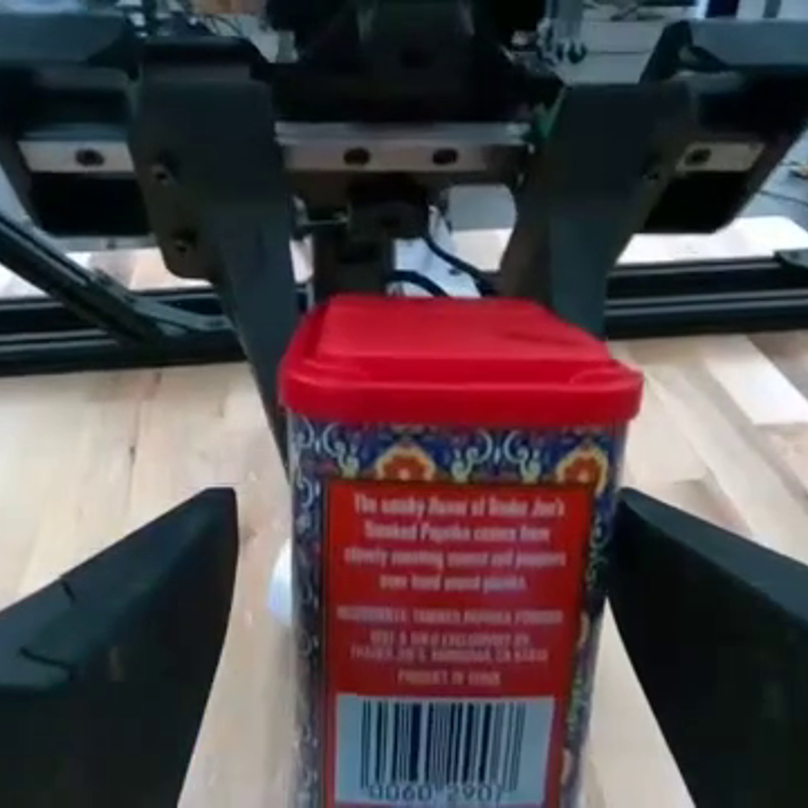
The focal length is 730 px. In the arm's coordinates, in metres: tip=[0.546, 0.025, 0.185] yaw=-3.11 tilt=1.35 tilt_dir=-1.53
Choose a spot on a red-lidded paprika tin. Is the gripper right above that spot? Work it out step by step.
Red-lidded paprika tin: at (458, 402)
Where the gripper would land: (424, 521)
Error right in the image ≈ 0.004 m
Error up in the image ≈ -0.006 m (measured parallel to the ground, though from here the point appears above the landing spot)
Image right, in the arm's axes = (cos(yaw), sin(yaw)) = (cos(-3.11), sin(-3.11)) = (-1.000, -0.032)
Image up, in the arm's axes = (-sin(yaw), cos(yaw)) = (0.032, -1.000)
Move = error right * image right + error up * image up = 0.004 * (-1.000, -0.032) + (-0.006) * (0.032, -1.000) = (-0.004, 0.006) m
New position = tip + move = (0.546, 0.025) + (-0.004, 0.006) = (0.542, 0.031) m
Distance to move = sqrt((-0.004)^2 + 0.006^2) = 0.007 m
Lined up (within 0.02 m)? 0.007 < 0.02, so yes
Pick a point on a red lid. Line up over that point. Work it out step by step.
Red lid: at (398, 360)
Where the gripper would land: (424, 521)
Error right in the image ≈ -0.004 m
Error up in the image ≈ -0.001 m
Image right, in the arm's axes = (cos(yaw), sin(yaw)) = (cos(-3.11), sin(-3.11)) = (-1.000, -0.032)
Image up, in the arm's axes = (-sin(yaw), cos(yaw)) = (0.032, -1.000)
Move = error right * image right + error up * image up = -0.004 * (-1.000, -0.032) + (-0.001) * (0.032, -1.000) = (0.004, 0.001) m
New position = tip + move = (0.546, 0.025) + (0.004, 0.001) = (0.550, 0.026) m
Distance to move = sqrt(0.004^2 + 0.001^2) = 0.004 m
Lined up already (within 0.02 m)? 0.004 < 0.02, so yes
